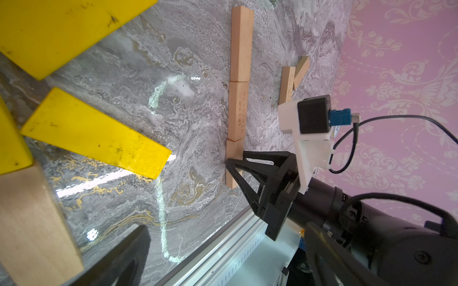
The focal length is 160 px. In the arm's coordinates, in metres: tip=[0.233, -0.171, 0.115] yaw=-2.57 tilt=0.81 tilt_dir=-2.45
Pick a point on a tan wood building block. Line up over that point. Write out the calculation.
Tan wood building block: at (242, 14)
Spot straight below the gripper: (159, 171)
Gap right in the picture ≈ 0.118 m
Gap up in the picture ≈ 0.138 m
Picture right, in the arm's axes = (cos(yaw), sin(yaw)) = (cos(-2.57), sin(-2.57)) = (-0.841, -0.541)
Picture up, in the arm's axes = (-sin(yaw), cos(yaw)) = (0.541, -0.841)
Move = gap right · picture right + gap up · picture up = 0.118 · (-0.841, -0.541) + 0.138 · (0.541, -0.841) = (-0.025, -0.180) m
Target = tip + move = (0.233, -0.171) + (-0.025, -0.180) = (0.208, -0.351) m
Length of the move = √((-0.025)² + (-0.180)²) = 0.182 m
Lined up before moving (within 0.02 m)? 0.182 ≥ 0.02, so no
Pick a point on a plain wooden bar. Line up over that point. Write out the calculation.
Plain wooden bar: at (288, 69)
Spot straight below the gripper: (159, 171)
Gap right in the picture ≈ 0.258 m
Gap up in the picture ≈ 0.085 m
Picture right, in the arm's axes = (cos(yaw), sin(yaw)) = (cos(-2.57), sin(-2.57)) = (-0.841, -0.541)
Picture up, in the arm's axes = (-sin(yaw), cos(yaw)) = (0.541, -0.841)
Move = gap right · picture right + gap up · picture up = 0.258 · (-0.841, -0.541) + 0.085 · (0.541, -0.841) = (-0.171, -0.211) m
Target = tip + move = (0.233, -0.171) + (-0.171, -0.211) = (0.062, -0.382) m
Length of the move = √((-0.171)² + (-0.211)²) = 0.272 m
Lined up before moving (within 0.02 m)? 0.272 ≥ 0.02, so no
